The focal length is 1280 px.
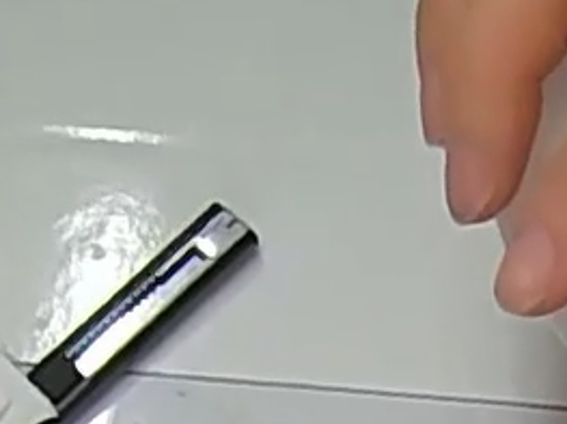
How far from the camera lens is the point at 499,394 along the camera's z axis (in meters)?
0.305

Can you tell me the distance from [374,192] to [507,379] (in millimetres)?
60

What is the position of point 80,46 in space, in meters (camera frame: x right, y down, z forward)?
(-0.056, -0.046, 0.357)

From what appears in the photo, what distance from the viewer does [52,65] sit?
0.353 metres

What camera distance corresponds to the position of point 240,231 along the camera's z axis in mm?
317

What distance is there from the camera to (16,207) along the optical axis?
1.087ft

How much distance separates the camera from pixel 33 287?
31.6 cm

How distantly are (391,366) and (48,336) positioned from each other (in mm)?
84

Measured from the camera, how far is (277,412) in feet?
0.995

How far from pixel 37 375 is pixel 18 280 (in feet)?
0.108

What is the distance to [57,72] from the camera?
35.3 centimetres

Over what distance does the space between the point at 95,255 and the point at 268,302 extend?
0.150ft

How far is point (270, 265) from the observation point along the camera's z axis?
1.050ft

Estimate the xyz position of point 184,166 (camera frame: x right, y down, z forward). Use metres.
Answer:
(-0.026, -0.012, 0.335)

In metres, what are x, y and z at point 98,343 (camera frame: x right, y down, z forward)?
(-0.044, 0.031, 0.300)

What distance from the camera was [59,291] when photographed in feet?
1.036
